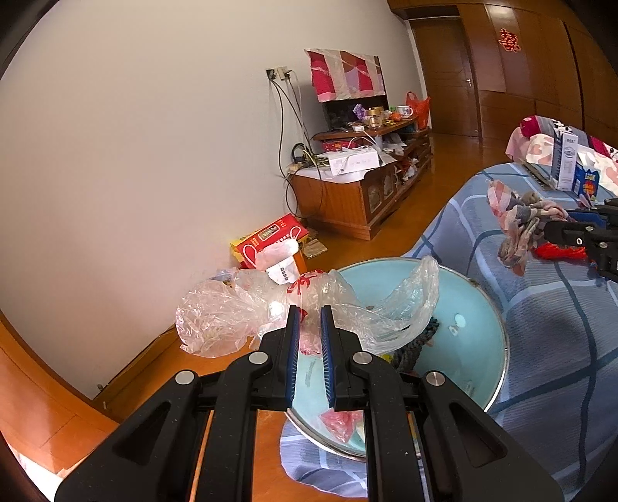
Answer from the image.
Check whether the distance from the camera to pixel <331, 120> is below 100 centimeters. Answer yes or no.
no

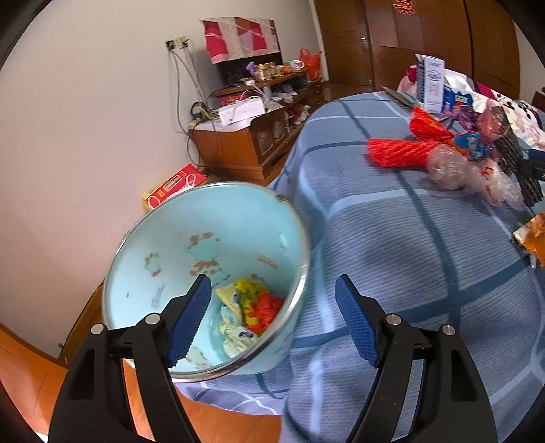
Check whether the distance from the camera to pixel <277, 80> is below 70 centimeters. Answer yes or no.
no

